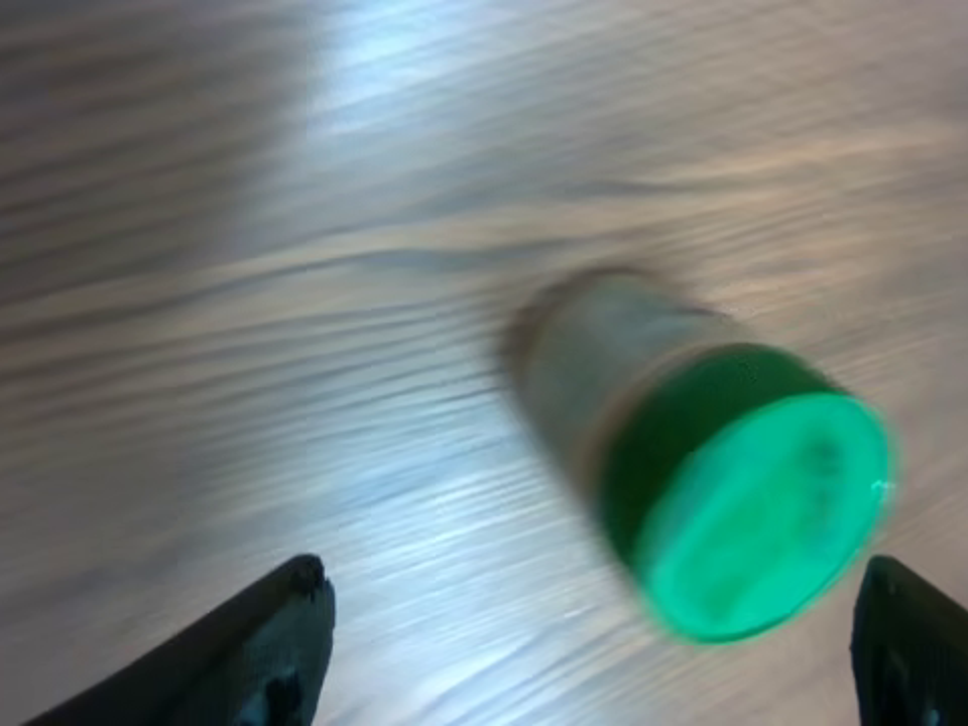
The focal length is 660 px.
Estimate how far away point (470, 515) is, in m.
0.212
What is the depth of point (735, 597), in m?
0.145
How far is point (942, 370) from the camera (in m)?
0.279
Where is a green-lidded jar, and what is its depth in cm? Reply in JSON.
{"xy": [722, 454], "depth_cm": 12.8}
